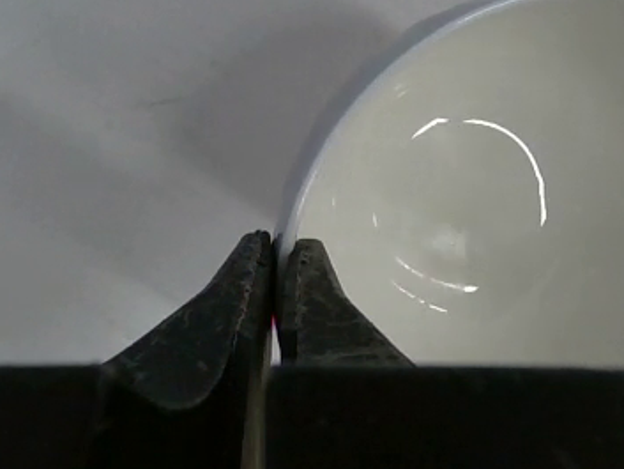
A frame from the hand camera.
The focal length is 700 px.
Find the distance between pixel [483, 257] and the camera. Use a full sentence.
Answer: Looking through the camera, pixel [483, 257] is about 19 cm away.
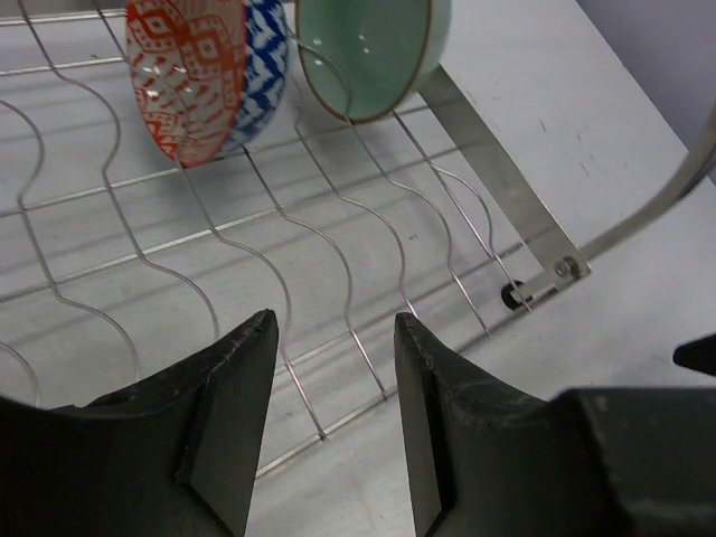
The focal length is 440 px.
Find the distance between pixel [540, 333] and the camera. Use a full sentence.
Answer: Looking through the camera, pixel [540, 333] is about 33 cm away.
